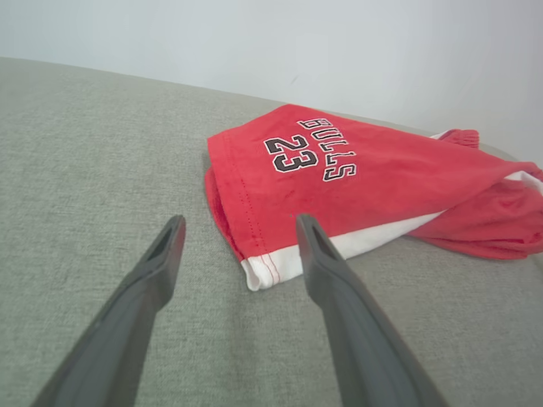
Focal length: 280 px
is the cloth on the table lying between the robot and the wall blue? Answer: no, the cloth is red with some white trim.
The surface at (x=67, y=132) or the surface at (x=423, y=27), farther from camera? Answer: surface at (x=423, y=27)
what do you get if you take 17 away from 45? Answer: 28
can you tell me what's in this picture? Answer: a folded sports jersey lies on a grey surface in front of a pale wall, with two dark gripper fingers reaching toward it.
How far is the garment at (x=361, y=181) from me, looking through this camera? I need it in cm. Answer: 21.1
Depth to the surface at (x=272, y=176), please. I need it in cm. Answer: 19.6
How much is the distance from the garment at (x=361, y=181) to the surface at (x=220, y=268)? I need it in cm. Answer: 12.2
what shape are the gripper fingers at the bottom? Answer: long and tapered, with rounded tips
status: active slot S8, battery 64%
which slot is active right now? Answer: slot S8
